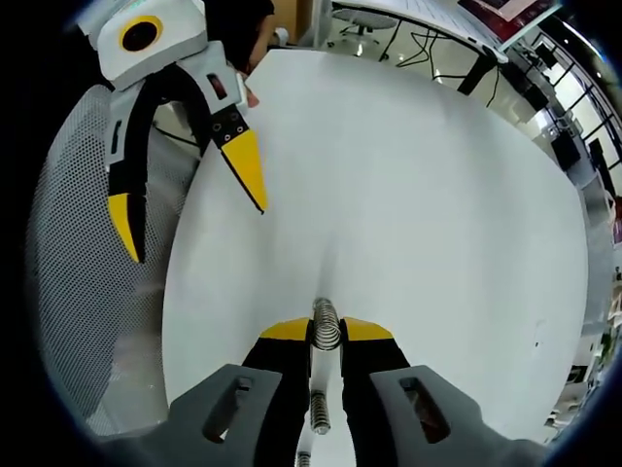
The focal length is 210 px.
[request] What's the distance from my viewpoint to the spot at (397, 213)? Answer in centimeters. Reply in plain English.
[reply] The spot at (397, 213) has a depth from the camera of 20.3 cm.
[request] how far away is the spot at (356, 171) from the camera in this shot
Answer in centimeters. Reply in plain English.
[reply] The distance from the camera to the spot at (356, 171) is 21.3 cm.
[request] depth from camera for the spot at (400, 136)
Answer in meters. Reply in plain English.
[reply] The spot at (400, 136) is at a depth of 0.232 m.
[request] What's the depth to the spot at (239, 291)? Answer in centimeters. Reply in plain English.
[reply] The distance from the camera to the spot at (239, 291) is 17.6 cm.
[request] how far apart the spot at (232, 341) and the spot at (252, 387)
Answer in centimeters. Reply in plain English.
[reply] The Euclidean distance from the spot at (232, 341) to the spot at (252, 387) measures 14.1 cm.
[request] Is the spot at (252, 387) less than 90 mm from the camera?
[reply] yes
